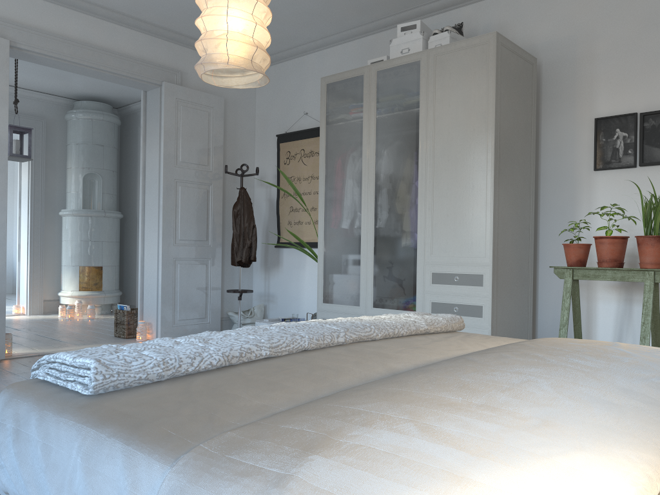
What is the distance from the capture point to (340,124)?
707 cm

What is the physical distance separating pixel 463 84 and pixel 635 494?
3268 mm

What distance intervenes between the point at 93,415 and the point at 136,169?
23.9ft

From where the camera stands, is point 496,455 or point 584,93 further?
point 584,93

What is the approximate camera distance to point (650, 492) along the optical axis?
2.14 feet

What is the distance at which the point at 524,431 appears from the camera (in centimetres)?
77

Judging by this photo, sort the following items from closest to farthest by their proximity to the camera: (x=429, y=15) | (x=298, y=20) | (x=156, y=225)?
(x=429, y=15), (x=298, y=20), (x=156, y=225)

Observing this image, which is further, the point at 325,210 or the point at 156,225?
the point at 325,210

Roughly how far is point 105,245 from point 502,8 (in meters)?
5.44

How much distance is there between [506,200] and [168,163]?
3.05 m

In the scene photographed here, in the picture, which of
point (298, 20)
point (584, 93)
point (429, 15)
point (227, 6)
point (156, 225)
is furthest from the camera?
point (156, 225)

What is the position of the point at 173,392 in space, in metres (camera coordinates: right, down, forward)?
(-0.31, 0.26, 1.13)

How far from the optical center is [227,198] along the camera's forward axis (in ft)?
18.9

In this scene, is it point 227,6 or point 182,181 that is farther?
point 182,181

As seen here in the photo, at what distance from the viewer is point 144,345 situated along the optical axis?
1.35 m

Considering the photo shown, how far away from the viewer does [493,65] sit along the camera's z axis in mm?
3430

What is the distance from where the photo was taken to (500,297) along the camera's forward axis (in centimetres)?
353

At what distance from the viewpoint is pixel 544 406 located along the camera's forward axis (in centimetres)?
85

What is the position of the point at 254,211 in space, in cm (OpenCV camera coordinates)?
(-79, -49, 601)

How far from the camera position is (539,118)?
3993 mm

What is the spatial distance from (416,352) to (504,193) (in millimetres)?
2271

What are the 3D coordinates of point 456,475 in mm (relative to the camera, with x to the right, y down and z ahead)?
(148, 255, 669)

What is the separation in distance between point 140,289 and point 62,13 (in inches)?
94.7
